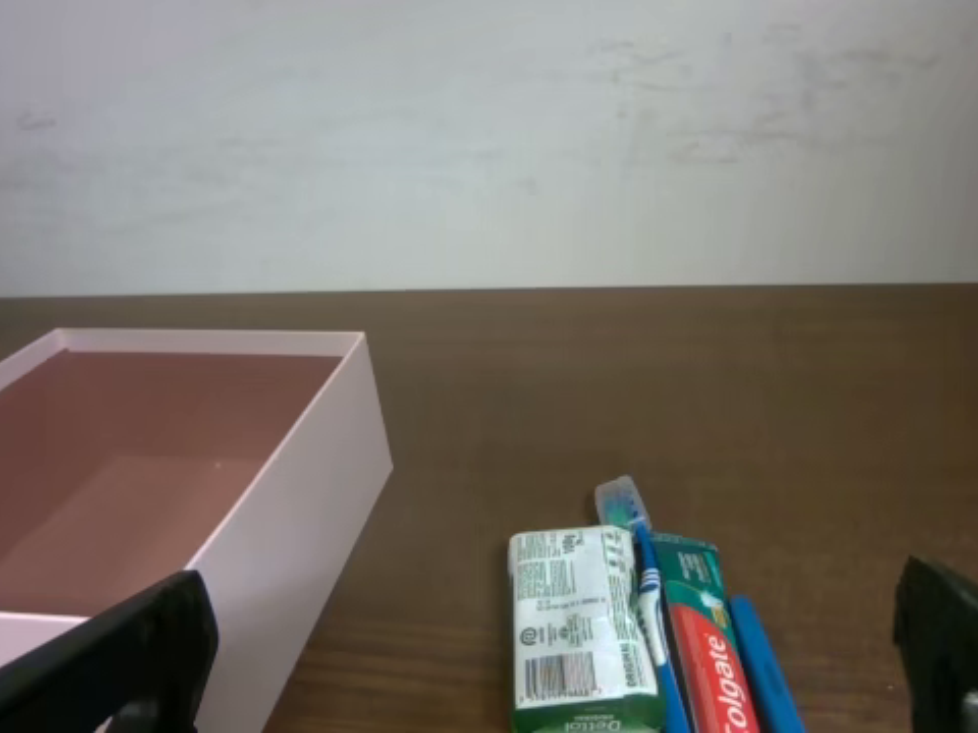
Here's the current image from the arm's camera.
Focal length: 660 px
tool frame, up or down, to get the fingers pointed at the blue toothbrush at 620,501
Down.

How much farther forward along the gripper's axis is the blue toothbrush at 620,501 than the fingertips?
21.4 centimetres.

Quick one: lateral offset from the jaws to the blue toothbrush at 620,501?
Right by 4.6 centimetres.

